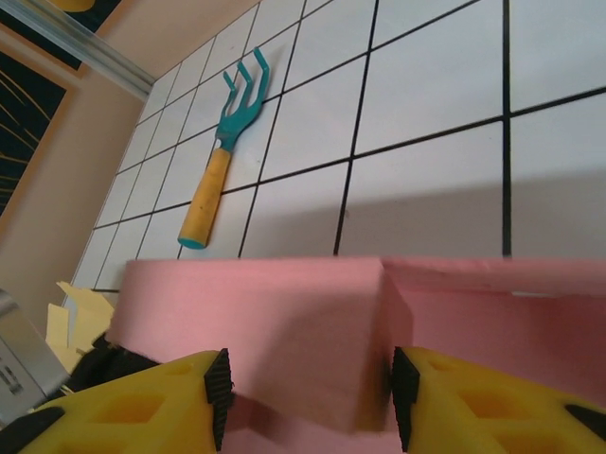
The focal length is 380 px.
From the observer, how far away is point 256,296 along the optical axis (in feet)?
0.373

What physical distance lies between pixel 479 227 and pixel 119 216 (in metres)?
0.501

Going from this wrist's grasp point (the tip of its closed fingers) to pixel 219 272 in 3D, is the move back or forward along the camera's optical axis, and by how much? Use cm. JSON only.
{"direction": "forward", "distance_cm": 3.8}

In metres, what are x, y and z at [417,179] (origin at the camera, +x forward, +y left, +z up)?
(0.219, -0.067, 0.030)

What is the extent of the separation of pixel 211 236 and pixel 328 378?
27.9 centimetres

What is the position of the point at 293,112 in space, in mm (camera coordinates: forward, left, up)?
(337, 9, 107)

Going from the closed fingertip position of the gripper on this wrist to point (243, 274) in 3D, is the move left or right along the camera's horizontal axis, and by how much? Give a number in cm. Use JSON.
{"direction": "left", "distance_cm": 2.1}

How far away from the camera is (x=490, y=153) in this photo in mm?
194

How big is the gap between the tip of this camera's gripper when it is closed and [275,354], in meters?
0.012

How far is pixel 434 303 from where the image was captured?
0.592ft

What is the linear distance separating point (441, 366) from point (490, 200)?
132 mm

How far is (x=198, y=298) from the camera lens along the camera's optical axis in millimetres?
135

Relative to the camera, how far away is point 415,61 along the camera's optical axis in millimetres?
258

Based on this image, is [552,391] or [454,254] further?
[454,254]

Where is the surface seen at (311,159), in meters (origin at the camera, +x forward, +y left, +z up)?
(0.293, -0.007, 0.056)

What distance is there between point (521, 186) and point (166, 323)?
0.170 meters

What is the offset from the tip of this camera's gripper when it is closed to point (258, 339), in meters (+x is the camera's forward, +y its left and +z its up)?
(0.014, 0.015, 0.003)

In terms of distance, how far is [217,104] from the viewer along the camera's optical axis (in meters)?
0.460

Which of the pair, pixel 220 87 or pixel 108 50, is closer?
pixel 220 87

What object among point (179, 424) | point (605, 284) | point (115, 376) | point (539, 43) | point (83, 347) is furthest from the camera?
point (83, 347)

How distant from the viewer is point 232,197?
35.0cm

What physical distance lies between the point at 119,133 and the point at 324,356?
29.45 inches

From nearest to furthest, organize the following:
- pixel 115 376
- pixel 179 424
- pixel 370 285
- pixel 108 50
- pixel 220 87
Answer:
pixel 179 424 < pixel 370 285 < pixel 115 376 < pixel 220 87 < pixel 108 50

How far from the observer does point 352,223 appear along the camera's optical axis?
239mm

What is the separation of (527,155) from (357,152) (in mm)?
109

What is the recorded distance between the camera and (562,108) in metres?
0.178

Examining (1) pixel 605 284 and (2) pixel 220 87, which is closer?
(1) pixel 605 284
